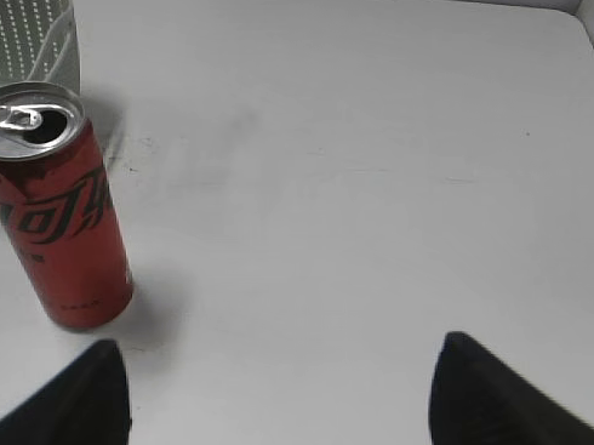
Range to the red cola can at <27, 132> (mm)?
265 mm, roughly.

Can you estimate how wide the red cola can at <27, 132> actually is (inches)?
That'd be about 2.1 in.

